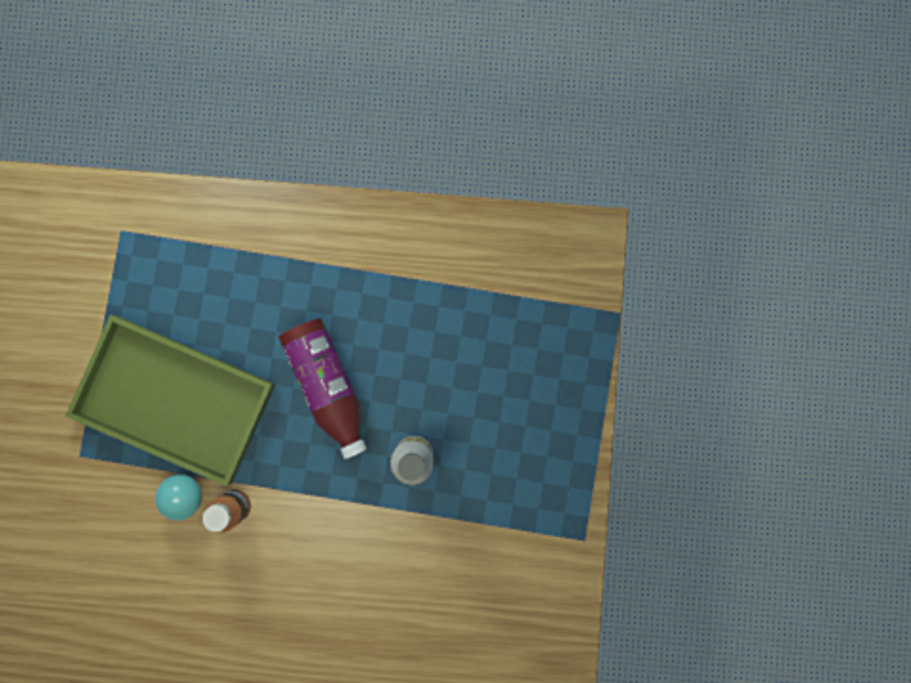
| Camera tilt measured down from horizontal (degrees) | 87° |
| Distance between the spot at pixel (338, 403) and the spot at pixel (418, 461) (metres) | 0.143 m |
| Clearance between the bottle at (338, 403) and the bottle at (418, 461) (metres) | 0.035 m |
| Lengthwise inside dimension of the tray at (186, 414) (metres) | 0.209 m |
